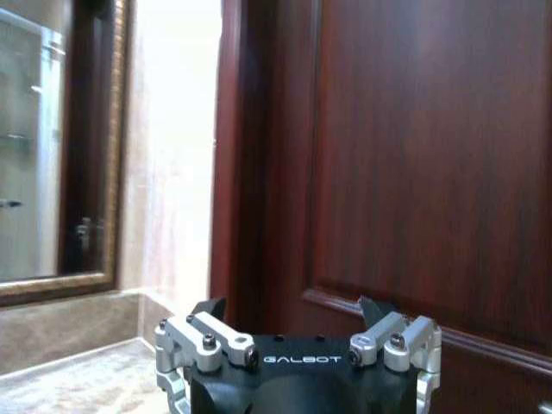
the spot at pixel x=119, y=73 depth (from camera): 33.3in.
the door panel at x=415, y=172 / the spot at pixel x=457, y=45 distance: 6.4in.
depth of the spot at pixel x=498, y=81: 16.2in.
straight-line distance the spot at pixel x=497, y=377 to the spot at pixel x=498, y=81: 12.8in.
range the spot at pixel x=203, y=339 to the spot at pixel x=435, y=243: 17.5in.
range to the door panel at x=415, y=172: 19.1in.
